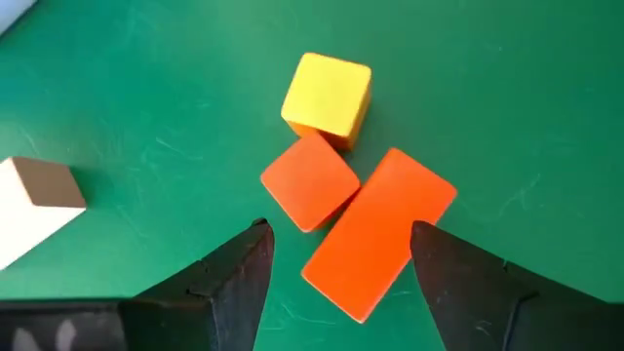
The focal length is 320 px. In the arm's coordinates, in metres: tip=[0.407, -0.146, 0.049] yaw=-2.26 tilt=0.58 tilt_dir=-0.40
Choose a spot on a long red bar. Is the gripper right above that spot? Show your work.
Long red bar: pixel (378, 234)
Where the gripper would land: (345, 233)
Gap right in the picture ≈ 0.012 m
Gap up in the picture ≈ 0.000 m
Picture right, in the arm's axes = (cos(yaw), sin(yaw)) = (cos(-2.26), sin(-2.26)) = (-0.636, -0.772)
Picture up, in the arm's axes = (-sin(yaw), cos(yaw)) = (0.772, -0.636)
Move = gap right × picture right + gap up × picture up = 0.012 × (-0.636, -0.772) + 0.000 × (0.772, -0.636) = (-0.008, -0.009) m
New position = tip + move = (0.407, -0.146) + (-0.008, -0.009) = (0.399, -0.155) m
Length of the move = √((-0.008)² + (-0.009)²) = 0.012 m
Lined up (within 0.02 m)? 0.012 < 0.02, so yes
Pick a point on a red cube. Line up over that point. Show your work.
Red cube: pixel (309, 181)
Where the gripper would land: (345, 233)
Gap right in the picture ≈ -0.012 m
Gap up in the picture ≈ 0.020 m
Picture right, in the arm's axes = (cos(yaw), sin(yaw)) = (cos(-2.26), sin(-2.26)) = (-0.636, -0.772)
Picture up, in the arm's axes = (-sin(yaw), cos(yaw)) = (0.772, -0.636)
Move = gap right × picture right + gap up × picture up = -0.012 × (-0.636, -0.772) + 0.020 × (0.772, -0.636) = (0.023, -0.003) m
New position = tip + move = (0.407, -0.146) + (0.023, -0.003) = (0.430, -0.149) m
Length of the move = √(0.023² + (-0.003)²) = 0.023 m
Lined up already (within 0.02 m)? 0.023 ≥ 0.02, so no
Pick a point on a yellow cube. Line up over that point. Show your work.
Yellow cube: pixel (328, 94)
Where the gripper would land: (345, 233)
Gap right in the picture ≈ -0.004 m
Gap up in the picture ≈ 0.052 m
Picture right, in the arm's axes = (cos(yaw), sin(yaw)) = (cos(-2.26), sin(-2.26)) = (-0.636, -0.772)
Picture up, in the arm's axes = (-sin(yaw), cos(yaw)) = (0.772, -0.636)
Move = gap right × picture right + gap up × picture up = -0.004 × (-0.636, -0.772) + 0.052 × (0.772, -0.636) = (0.043, -0.030) m
New position = tip + move = (0.407, -0.146) + (0.043, -0.030) = (0.450, -0.176) m
Length of the move = √(0.043² + (-0.030)²) = 0.052 m
Lined up already (within 0.02 m)? 0.052 ≥ 0.02, so no
